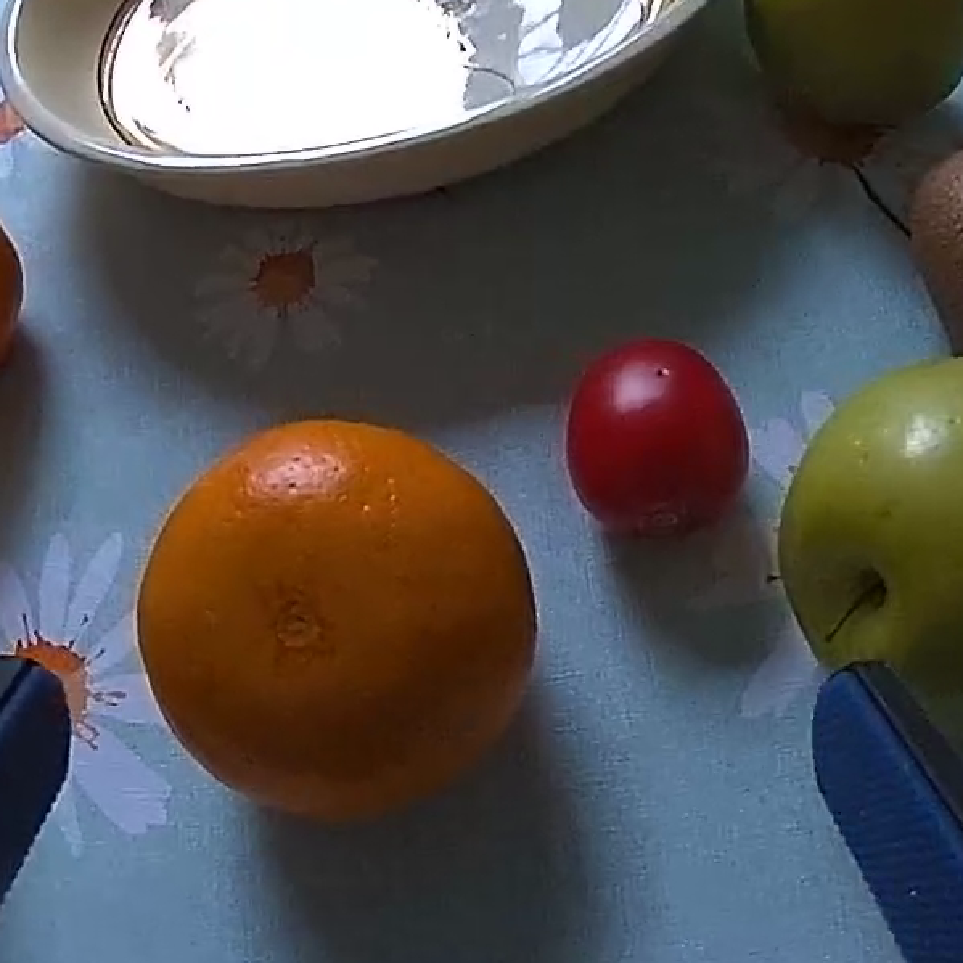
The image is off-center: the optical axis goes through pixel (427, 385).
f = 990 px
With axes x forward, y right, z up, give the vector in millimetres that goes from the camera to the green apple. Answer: (108, 64, -16)
